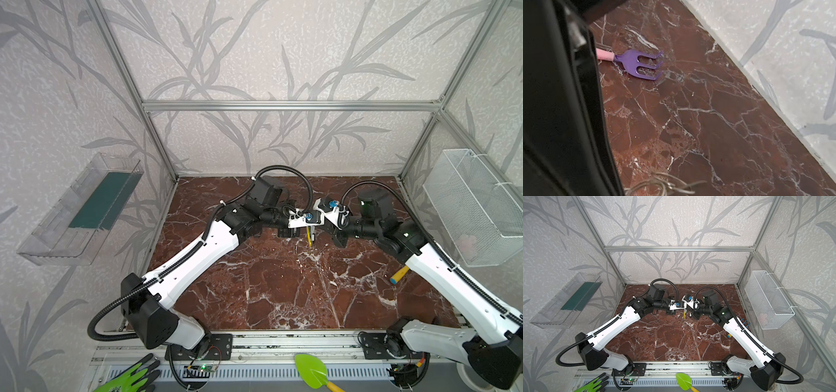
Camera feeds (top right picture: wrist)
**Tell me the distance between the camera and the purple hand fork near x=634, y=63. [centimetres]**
54.9

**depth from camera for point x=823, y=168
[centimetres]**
58.9

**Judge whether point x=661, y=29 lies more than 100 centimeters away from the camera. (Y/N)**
N

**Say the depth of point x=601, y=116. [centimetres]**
9.1

